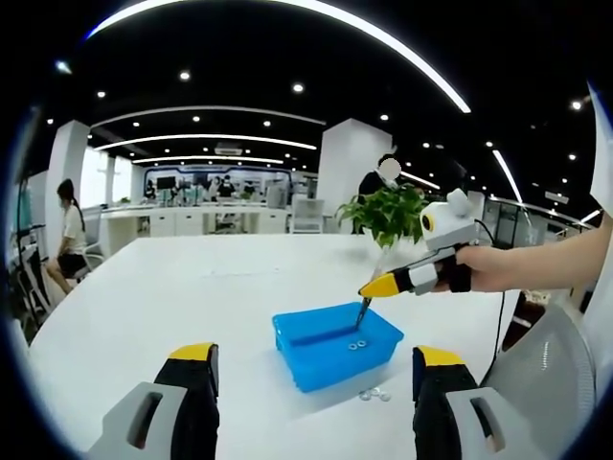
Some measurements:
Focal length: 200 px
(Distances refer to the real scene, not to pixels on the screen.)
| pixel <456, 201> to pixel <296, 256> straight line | 639mm |
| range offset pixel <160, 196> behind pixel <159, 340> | 3774mm |
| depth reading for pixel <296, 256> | 790mm |
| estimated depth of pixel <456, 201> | 217mm |
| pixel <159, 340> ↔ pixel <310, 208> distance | 2862mm |
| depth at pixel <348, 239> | 1247mm |
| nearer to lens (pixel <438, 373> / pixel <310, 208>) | pixel <438, 373> |
